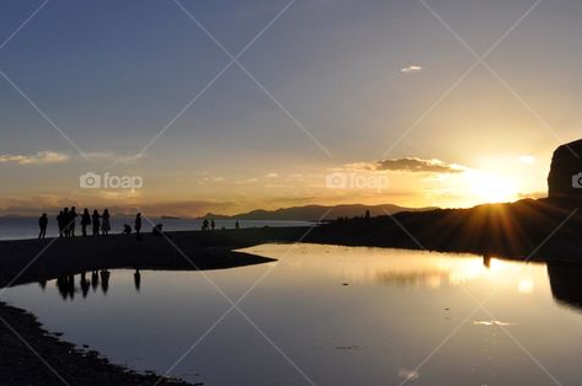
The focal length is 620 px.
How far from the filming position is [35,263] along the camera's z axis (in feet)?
161

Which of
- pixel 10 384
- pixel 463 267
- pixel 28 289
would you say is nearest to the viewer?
pixel 10 384

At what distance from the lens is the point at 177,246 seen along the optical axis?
7107cm

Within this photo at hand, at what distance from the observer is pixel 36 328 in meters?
24.9

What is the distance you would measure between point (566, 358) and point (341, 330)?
9.08 meters

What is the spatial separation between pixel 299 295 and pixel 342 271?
655 inches

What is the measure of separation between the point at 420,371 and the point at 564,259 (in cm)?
4834

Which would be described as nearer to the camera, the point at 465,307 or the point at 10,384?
the point at 10,384

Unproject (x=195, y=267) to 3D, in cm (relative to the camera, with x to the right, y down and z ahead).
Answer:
(-809, 645, 5395)

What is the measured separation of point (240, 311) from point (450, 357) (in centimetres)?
1214

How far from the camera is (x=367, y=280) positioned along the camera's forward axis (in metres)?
45.6

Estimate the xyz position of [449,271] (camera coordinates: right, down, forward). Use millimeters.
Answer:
(14268, 7037, 54649)

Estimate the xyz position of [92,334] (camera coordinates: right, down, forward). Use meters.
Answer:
(-7.59, 5.53, 24.56)

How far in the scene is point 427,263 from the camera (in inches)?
2466

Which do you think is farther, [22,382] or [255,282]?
[255,282]

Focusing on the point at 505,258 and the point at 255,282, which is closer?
the point at 255,282

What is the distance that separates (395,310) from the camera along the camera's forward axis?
31.4 m

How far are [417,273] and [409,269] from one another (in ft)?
11.2

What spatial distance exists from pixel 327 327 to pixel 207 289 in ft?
46.2

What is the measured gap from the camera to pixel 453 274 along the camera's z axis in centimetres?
5128

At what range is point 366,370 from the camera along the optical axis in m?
19.6

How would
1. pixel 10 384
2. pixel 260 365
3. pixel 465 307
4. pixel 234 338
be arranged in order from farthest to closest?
pixel 465 307, pixel 234 338, pixel 260 365, pixel 10 384

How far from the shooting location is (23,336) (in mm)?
23121
